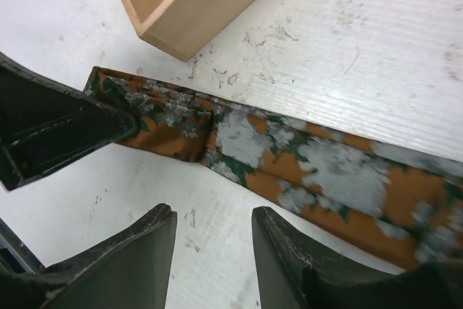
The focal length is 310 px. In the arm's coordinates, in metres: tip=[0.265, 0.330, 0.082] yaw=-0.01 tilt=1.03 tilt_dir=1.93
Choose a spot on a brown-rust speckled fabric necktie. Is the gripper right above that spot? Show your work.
Brown-rust speckled fabric necktie: pixel (423, 208)
Spot straight below the gripper: (272, 204)
Gap right in the image ~ 0.088 m
Gap up in the image ~ 0.000 m
Image right, in the arm's axes = (cos(yaw), sin(yaw)) = (cos(-0.01), sin(-0.01)) = (1.000, -0.010)
Image up, in the arm's axes = (-sin(yaw), cos(yaw)) = (0.010, 1.000)
Move = gap right * image right + gap up * image up = 0.088 * (1.000, -0.010) + 0.000 * (0.010, 1.000) = (0.088, -0.001) m
New position = tip + move = (0.265, 0.330) + (0.088, -0.001) = (0.353, 0.329) m
Length of the move = sqrt(0.088**2 + (-0.001)**2) = 0.088 m
Lined up (within 0.02 m)? 0.088 >= 0.02, so no
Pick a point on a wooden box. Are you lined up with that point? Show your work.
Wooden box: pixel (177, 24)
Spot straight below the gripper: (272, 204)
Gap right in the image ~ -0.053 m
Gap up in the image ~ 0.124 m
Image right, in the arm's axes = (cos(yaw), sin(yaw)) = (cos(-0.01), sin(-0.01)) = (1.000, -0.010)
Image up, in the arm's axes = (-sin(yaw), cos(yaw)) = (0.010, 1.000)
Move = gap right * image right + gap up * image up = -0.053 * (1.000, -0.010) + 0.124 * (0.010, 1.000) = (-0.052, 0.125) m
New position = tip + move = (0.265, 0.330) + (-0.052, 0.125) = (0.213, 0.455) m
Length of the move = sqrt((-0.052)**2 + 0.125**2) = 0.135 m
Lined up (within 0.02 m)? 0.135 >= 0.02, so no
